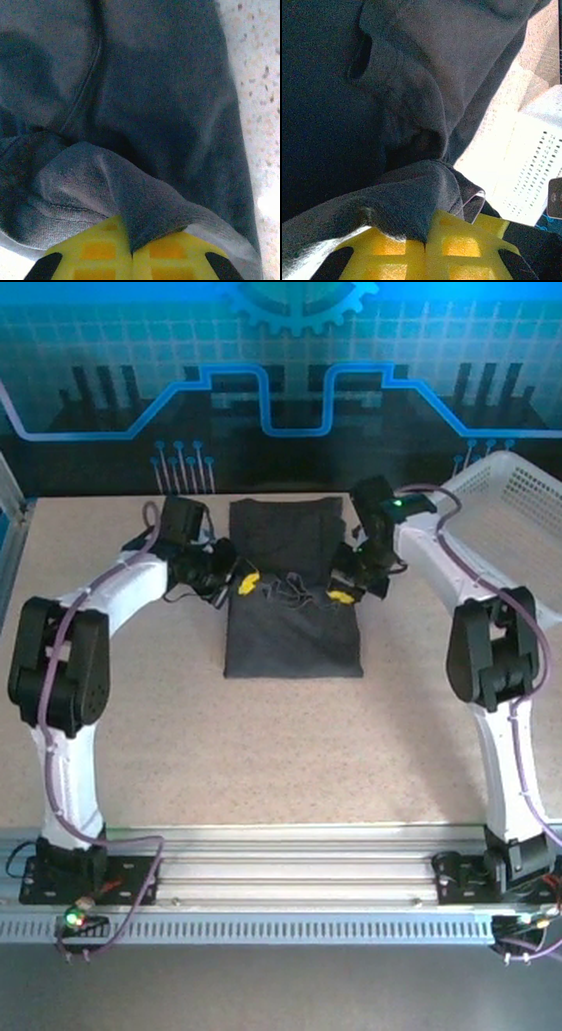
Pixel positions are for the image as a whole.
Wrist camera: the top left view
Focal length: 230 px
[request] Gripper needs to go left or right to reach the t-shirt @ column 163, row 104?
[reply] Right.
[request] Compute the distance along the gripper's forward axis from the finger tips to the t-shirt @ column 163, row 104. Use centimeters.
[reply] 6 centimetres.
